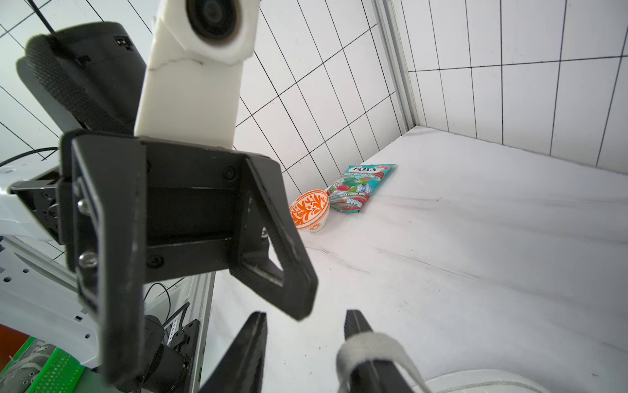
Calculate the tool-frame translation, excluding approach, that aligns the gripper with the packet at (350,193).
10 centimetres right, 14 centimetres down

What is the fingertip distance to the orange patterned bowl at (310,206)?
45 centimetres

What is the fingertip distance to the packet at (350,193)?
44 centimetres

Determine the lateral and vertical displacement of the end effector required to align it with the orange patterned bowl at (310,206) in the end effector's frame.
1 centimetre right, then 18 centimetres down

